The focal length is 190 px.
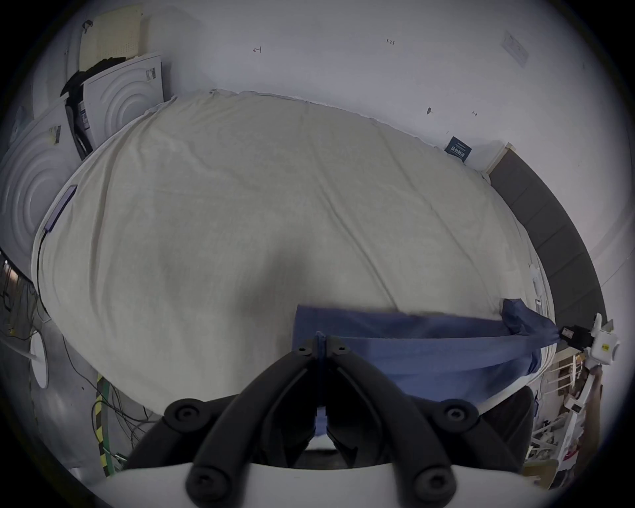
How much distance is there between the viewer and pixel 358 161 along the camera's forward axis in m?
0.421

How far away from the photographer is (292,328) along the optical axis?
0.202 meters

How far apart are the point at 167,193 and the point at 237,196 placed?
14.0 centimetres

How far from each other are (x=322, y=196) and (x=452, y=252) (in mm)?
293

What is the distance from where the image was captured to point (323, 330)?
0.661 ft

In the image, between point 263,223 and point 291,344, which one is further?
point 263,223

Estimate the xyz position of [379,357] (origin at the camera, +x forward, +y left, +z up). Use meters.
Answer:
(0.134, -0.050, -0.083)

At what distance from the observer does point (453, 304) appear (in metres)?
0.268

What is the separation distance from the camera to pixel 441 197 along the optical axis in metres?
0.443

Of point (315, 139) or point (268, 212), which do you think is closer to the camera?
point (268, 212)

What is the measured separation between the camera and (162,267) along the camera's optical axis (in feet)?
0.638

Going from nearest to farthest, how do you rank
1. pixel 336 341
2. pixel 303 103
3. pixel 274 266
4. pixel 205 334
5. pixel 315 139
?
pixel 336 341 < pixel 205 334 < pixel 274 266 < pixel 315 139 < pixel 303 103

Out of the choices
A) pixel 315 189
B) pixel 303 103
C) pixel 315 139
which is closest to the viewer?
pixel 315 189

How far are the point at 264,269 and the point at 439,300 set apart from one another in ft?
0.908

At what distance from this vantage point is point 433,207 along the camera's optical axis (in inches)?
15.66

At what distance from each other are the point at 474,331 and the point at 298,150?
0.513 metres

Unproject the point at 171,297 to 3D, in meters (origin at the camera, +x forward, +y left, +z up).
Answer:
(0.180, 0.179, -0.052)

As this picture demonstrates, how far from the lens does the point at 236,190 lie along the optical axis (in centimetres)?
28.6

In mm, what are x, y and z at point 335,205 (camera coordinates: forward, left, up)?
(314, -31, 84)

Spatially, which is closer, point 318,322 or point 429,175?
point 318,322

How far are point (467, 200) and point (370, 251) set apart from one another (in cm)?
52.4

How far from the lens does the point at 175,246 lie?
21.4cm

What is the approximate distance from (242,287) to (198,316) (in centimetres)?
6.4
